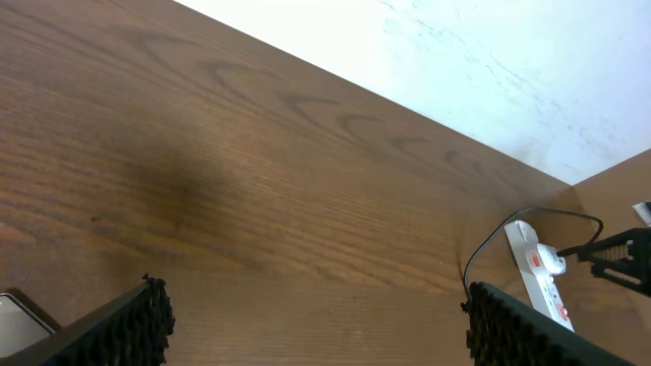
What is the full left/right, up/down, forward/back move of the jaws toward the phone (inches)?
left by 7.7 inches / down by 4.2 inches / forward by 3.1 inches
